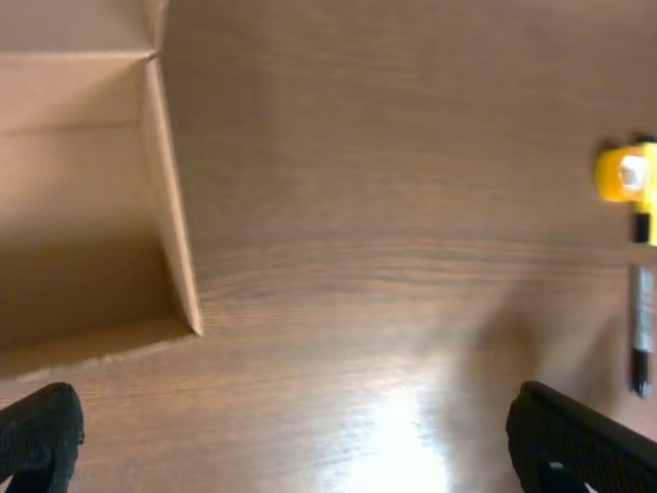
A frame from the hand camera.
tcp to the close tan cardboard container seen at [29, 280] along the approach axis, how far
1) 25.3 centimeters
2) 16.4 centimeters
=> 2)
left or right of the gripper, the close tan cardboard container?
1) left
2) right
=> 1)
